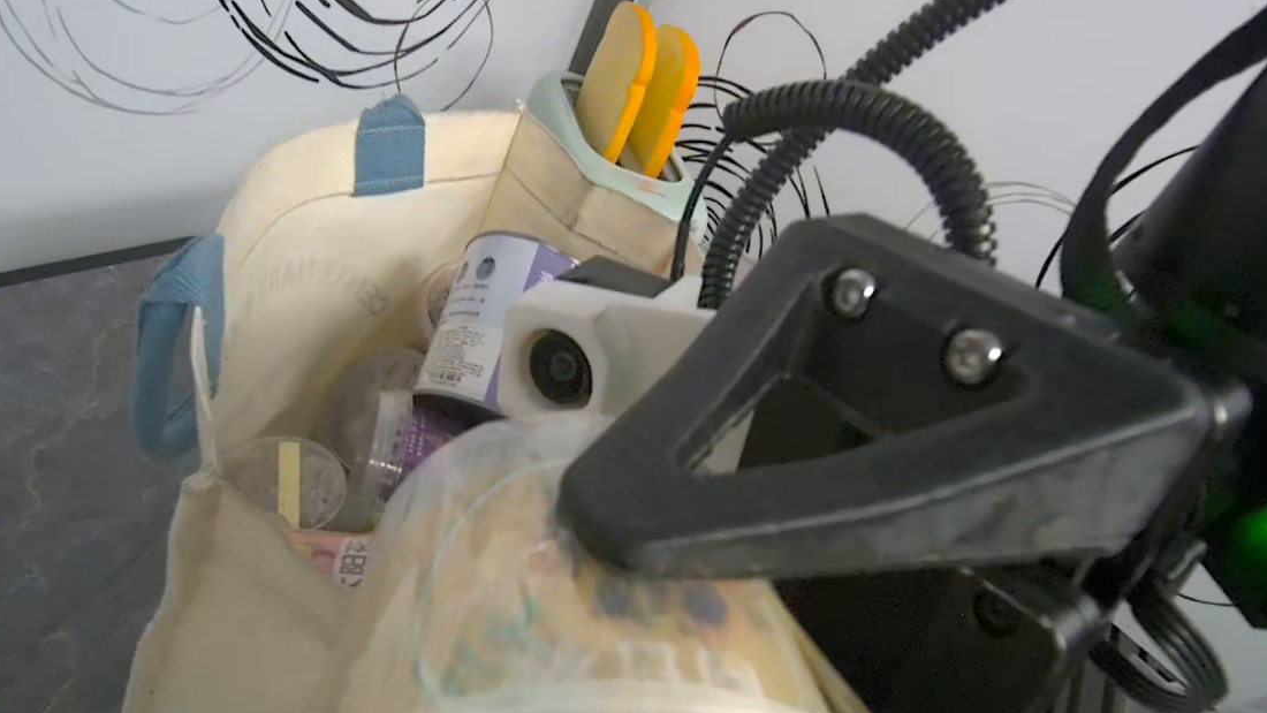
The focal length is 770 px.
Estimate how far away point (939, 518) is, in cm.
9.7
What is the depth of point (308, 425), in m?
0.416
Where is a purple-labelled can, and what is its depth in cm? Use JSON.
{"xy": [509, 264], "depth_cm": 36.6}
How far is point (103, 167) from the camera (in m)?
0.555
